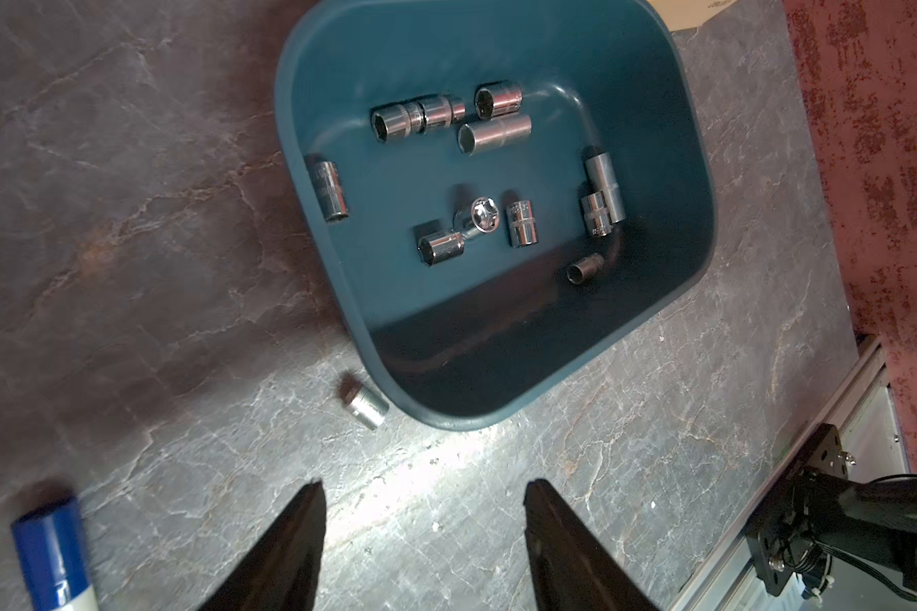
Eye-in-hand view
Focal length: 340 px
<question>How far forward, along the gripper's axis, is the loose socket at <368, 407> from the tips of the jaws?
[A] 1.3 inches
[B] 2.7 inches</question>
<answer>[B]</answer>
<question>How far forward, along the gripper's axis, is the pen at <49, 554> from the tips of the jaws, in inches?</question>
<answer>0.3 inches</answer>
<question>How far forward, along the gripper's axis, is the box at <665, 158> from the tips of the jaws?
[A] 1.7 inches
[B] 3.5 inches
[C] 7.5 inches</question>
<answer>[C]</answer>
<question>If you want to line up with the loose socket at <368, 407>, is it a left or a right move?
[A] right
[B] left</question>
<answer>[B]</answer>
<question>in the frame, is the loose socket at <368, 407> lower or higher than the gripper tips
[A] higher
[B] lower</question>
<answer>[A]</answer>
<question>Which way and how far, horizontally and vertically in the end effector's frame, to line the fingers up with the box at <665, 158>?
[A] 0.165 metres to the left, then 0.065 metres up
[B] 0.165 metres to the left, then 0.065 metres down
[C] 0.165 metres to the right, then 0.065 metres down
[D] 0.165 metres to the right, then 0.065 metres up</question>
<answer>[D]</answer>
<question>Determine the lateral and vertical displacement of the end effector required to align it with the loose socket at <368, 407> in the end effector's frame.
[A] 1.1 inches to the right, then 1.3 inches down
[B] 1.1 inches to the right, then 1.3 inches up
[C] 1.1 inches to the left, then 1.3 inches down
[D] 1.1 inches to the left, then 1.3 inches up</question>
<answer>[C]</answer>
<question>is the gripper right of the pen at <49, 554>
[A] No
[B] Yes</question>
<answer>[B]</answer>
